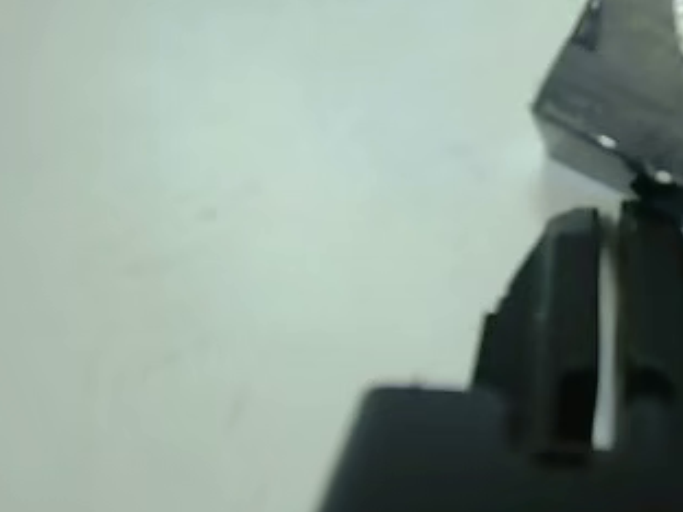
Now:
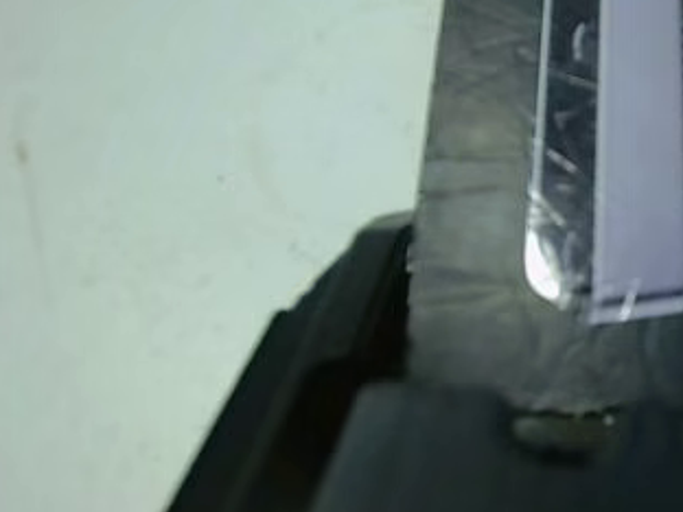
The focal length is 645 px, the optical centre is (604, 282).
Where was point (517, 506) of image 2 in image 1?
on the gripper
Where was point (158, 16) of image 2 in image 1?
out of view
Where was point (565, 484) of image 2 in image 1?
on the gripper
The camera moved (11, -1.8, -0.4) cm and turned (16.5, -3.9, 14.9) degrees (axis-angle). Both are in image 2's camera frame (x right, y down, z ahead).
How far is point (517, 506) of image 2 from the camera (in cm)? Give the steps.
Match in image 1: it moves with the camera, so can't triangulate
Depth by eye ~ 4.9 cm
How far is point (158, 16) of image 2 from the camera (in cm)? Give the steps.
Match in image 1: out of view, so can't triangulate
Depth by eye ~ 16.2 cm
